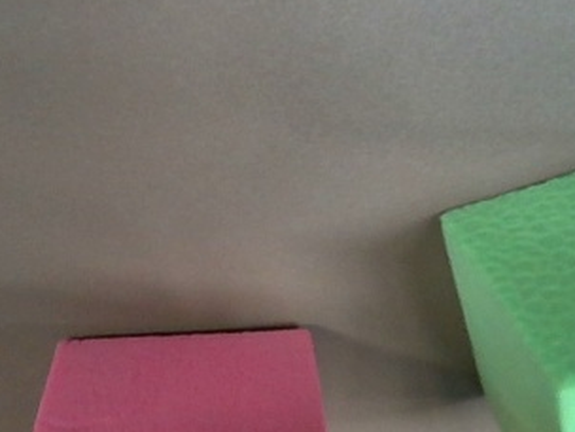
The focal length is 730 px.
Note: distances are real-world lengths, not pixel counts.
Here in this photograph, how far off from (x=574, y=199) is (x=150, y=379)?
0.097 m

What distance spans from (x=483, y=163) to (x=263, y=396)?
68 millimetres

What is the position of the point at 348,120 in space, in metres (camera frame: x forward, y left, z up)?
(0.153, -0.012, 0.020)

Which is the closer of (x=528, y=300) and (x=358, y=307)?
(x=528, y=300)

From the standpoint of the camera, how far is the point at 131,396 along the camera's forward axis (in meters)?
0.149

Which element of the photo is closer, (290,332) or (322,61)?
(322,61)

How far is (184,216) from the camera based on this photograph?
0.159 m

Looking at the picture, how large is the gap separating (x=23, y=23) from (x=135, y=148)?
3.3 centimetres

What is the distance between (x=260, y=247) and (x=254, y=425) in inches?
1.58

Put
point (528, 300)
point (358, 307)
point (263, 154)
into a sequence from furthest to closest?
point (358, 307), point (263, 154), point (528, 300)

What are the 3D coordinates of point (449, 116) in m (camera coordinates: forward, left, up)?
(0.155, -0.033, 0.021)

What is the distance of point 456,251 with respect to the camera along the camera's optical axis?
160mm

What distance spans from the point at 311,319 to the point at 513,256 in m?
0.051

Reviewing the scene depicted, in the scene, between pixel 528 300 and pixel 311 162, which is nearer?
pixel 528 300

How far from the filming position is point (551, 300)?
13.3cm

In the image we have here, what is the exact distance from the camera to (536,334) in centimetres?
12.6

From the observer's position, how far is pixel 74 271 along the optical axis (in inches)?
6.40

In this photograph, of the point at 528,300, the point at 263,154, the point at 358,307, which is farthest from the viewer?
the point at 358,307

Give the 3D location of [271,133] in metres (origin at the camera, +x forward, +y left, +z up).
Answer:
(0.152, 0.004, 0.017)

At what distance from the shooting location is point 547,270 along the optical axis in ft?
0.460

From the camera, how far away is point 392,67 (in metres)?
0.149

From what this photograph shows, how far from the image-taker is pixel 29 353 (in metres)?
0.172
